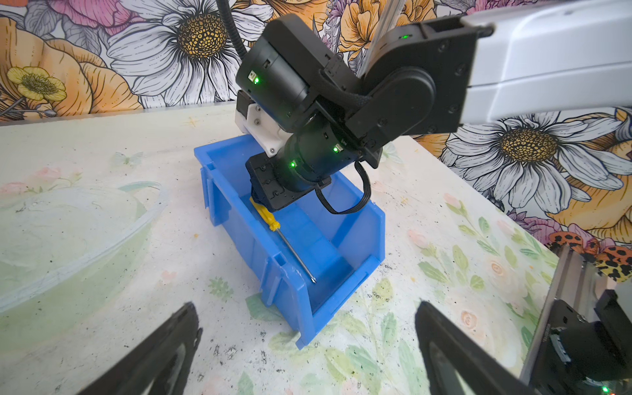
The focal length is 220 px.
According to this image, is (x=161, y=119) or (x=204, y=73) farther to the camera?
(x=204, y=73)

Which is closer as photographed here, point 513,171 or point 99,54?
point 99,54

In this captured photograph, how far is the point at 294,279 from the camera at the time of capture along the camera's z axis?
0.204 meters

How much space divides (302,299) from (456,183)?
552mm

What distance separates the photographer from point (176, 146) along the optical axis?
1.404 ft

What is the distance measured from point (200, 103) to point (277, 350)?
1.776 ft

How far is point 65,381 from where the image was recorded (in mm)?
207

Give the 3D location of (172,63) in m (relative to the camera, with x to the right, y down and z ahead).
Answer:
(-0.292, -0.254, 0.474)

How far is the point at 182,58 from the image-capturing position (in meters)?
0.477

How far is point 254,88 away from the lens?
0.180 m

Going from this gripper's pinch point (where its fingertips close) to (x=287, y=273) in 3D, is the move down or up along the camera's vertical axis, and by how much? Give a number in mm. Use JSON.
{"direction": "down", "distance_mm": 21}

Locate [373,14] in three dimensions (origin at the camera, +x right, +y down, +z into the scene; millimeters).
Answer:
(198, -504, 677)

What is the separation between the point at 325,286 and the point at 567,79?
0.989 feet

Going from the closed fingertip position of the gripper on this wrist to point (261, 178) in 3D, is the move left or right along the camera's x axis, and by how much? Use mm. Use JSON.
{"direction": "left", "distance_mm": 54}

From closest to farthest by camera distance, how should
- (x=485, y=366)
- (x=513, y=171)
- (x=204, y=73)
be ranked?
(x=485, y=366)
(x=204, y=73)
(x=513, y=171)

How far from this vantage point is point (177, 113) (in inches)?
19.33

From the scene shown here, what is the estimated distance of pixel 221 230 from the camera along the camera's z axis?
0.339 m

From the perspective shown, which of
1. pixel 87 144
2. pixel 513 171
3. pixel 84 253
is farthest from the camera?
pixel 513 171

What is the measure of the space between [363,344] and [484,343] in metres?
0.194

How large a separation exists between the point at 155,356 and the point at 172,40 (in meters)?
0.553

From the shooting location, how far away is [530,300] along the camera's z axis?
0.399 meters

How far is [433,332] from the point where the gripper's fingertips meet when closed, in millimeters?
49

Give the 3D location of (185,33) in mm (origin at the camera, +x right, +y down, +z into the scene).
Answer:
(-252, -300, 453)

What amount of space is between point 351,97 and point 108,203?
1.222 ft

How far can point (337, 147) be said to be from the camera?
19.1 centimetres

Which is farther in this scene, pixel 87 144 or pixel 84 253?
pixel 87 144

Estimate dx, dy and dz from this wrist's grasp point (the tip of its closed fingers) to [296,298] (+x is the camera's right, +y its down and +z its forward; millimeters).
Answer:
(-11, 41, 111)
